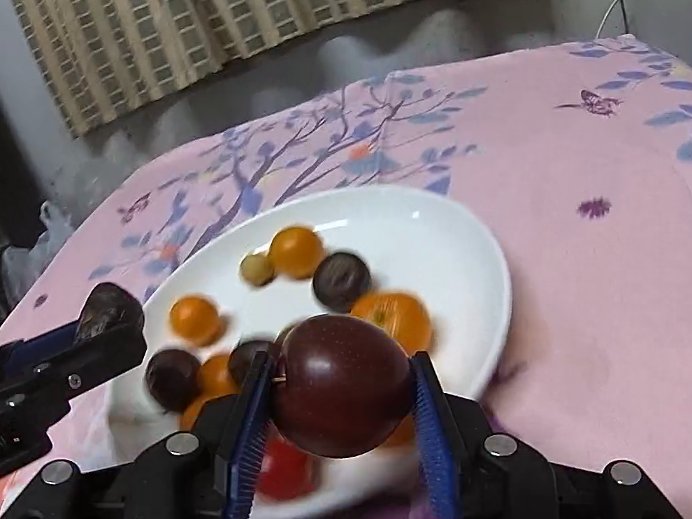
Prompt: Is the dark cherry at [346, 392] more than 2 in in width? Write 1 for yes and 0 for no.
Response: 0

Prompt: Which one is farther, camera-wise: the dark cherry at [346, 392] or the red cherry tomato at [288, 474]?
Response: the red cherry tomato

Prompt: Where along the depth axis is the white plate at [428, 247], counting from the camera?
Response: around 0.277 m

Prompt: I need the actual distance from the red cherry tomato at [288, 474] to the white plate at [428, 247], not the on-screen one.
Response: around 0.170 m

